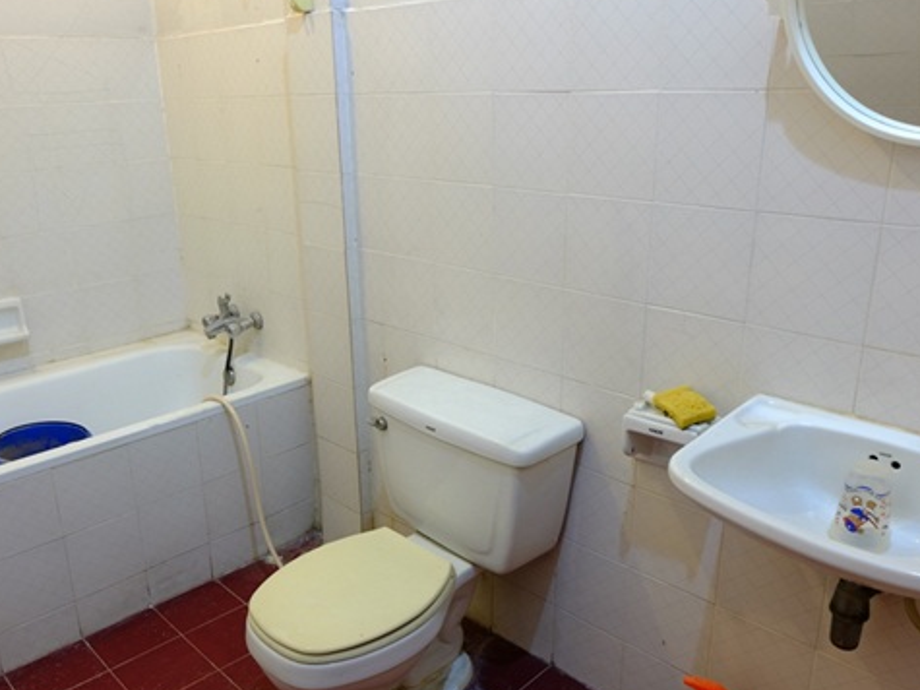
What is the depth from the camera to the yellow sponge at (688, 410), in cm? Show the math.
Edges: (666, 389), (708, 423)
Real span across the view ≈ 10.4 cm
Apparent span = √((708 − 666)² + (423 − 389)²) = 54 px
Focal length ≈ 770 px
Distance = focal length × real span ÷ apparent span = 770 × 10.4 ÷ 54 = 148.3 cm
